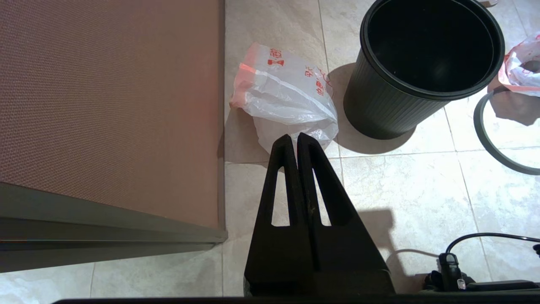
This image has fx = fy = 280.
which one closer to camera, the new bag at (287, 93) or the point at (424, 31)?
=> The new bag at (287, 93).
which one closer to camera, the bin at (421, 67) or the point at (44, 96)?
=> The point at (44, 96).
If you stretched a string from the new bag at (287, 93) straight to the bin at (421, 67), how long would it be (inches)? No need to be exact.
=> 16 in.
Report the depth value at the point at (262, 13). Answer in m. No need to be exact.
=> 0.91 m.
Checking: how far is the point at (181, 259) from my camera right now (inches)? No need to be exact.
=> 25 in.
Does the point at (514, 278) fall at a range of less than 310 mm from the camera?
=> No.
